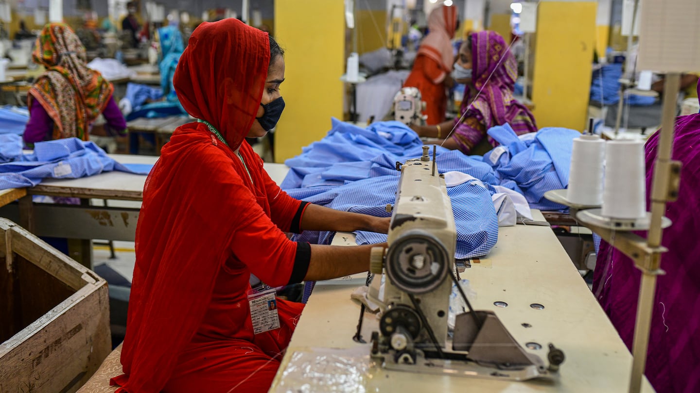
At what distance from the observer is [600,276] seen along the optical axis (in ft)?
6.10

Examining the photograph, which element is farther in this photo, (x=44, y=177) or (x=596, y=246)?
(x=44, y=177)

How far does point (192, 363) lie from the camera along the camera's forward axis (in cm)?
143

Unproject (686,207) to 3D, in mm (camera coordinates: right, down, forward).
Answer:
(803, 26, 1428)

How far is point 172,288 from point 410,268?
588 millimetres

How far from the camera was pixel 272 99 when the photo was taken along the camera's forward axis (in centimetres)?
155

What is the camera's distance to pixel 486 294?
1.45 metres

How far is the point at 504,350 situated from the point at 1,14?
7.98 metres

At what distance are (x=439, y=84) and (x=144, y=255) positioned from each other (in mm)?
3790

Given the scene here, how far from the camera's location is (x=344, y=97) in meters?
5.18

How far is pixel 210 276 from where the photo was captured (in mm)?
1388

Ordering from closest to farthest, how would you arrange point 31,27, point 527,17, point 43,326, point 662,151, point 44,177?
point 662,151, point 43,326, point 44,177, point 527,17, point 31,27

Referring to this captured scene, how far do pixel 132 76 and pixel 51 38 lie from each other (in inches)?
154

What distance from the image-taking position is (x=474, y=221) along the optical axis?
1.78 meters

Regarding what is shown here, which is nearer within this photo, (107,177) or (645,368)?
(645,368)

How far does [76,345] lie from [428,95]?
11.5ft

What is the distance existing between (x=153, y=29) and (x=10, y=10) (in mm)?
1950

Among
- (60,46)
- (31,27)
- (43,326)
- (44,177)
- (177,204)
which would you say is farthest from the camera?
(31,27)

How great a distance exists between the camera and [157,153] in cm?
548

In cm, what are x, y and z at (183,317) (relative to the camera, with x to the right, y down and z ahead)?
(-39, 28, 138)

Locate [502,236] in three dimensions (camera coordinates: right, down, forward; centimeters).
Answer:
(48, 13, 189)

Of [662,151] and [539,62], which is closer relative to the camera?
[662,151]

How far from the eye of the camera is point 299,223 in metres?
1.87
